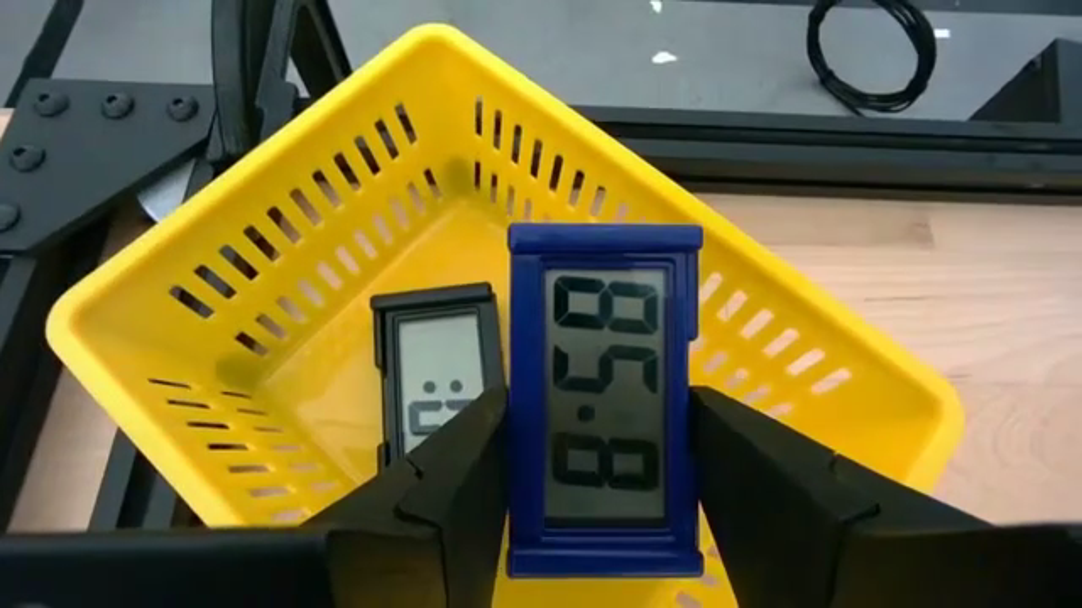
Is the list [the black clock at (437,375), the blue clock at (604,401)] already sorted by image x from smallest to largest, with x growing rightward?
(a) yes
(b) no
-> (a) yes
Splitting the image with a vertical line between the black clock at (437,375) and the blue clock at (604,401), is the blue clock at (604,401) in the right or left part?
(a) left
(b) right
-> (b) right
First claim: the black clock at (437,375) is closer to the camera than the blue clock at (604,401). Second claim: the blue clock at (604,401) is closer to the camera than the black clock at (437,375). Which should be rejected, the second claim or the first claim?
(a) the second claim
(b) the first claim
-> (b) the first claim
